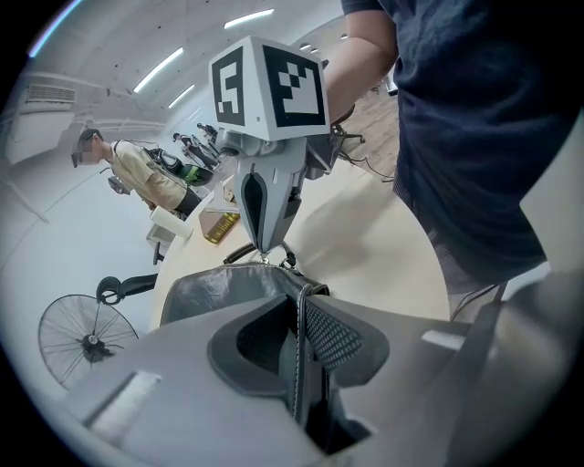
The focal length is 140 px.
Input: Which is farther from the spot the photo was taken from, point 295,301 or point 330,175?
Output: point 330,175
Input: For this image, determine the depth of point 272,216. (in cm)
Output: about 14 cm
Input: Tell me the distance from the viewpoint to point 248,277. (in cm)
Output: about 15 cm
